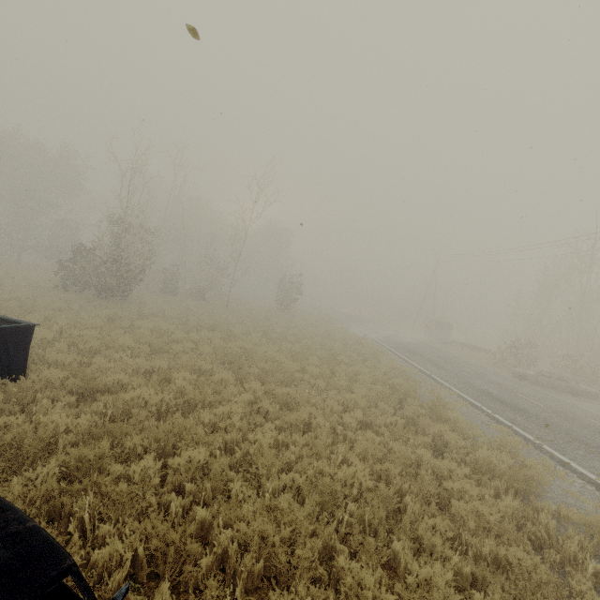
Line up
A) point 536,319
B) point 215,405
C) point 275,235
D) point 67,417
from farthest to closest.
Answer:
point 275,235 → point 536,319 → point 215,405 → point 67,417

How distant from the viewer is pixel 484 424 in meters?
10.3

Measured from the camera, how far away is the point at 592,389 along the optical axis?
1823 centimetres

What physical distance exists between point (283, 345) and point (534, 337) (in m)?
24.7

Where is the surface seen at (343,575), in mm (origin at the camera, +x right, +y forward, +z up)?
(495, 3404, -3122)

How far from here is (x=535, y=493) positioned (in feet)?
20.6

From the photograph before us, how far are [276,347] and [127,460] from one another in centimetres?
980

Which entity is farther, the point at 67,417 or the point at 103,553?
the point at 67,417

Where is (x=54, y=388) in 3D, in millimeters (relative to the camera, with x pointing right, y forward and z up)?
(-5708, 6984, -2063)

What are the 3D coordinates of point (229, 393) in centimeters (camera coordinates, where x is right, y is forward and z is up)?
(-189, 800, -249)

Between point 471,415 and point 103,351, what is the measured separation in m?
13.2

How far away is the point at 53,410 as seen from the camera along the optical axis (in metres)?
5.84

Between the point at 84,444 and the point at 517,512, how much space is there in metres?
7.80

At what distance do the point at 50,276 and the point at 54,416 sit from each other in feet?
89.3

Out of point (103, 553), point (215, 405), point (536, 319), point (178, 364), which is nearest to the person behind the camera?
point (103, 553)

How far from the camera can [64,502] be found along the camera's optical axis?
12.7 feet

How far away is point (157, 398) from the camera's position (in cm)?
691

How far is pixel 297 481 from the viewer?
5098 mm

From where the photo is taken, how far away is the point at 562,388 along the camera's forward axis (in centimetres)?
1859

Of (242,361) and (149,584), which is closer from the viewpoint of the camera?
(149,584)

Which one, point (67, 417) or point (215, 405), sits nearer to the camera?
point (67, 417)
